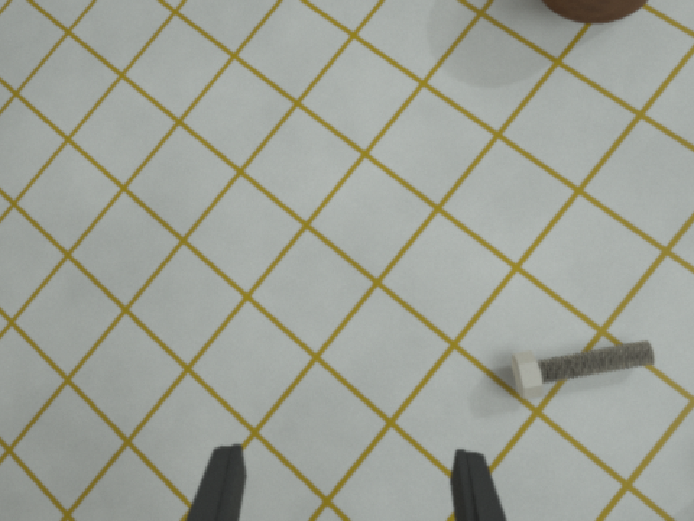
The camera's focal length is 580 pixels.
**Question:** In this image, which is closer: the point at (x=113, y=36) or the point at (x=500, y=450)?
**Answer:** the point at (x=500, y=450)

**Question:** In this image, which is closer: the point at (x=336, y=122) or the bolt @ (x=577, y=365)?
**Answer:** the bolt @ (x=577, y=365)

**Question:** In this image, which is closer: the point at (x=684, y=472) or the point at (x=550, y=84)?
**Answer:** the point at (x=684, y=472)

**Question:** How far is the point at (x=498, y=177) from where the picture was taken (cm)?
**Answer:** approximately 20.3 centimeters

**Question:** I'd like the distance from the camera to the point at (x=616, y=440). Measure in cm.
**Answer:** approximately 18.3 centimeters

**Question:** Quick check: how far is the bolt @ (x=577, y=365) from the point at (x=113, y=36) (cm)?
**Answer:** approximately 21.5 centimeters

